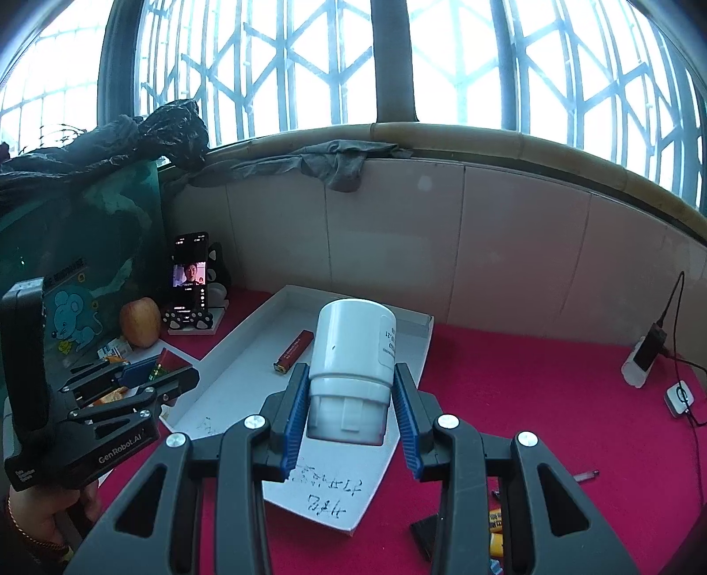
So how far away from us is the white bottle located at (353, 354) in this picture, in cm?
10.2 centimetres
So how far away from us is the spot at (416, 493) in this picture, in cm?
20.7 centimetres
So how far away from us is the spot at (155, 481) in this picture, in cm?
4.6 centimetres
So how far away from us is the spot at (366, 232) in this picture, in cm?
39.0 centimetres
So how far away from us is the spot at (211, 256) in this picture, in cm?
42.9 centimetres
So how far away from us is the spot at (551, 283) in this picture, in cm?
32.9 centimetres
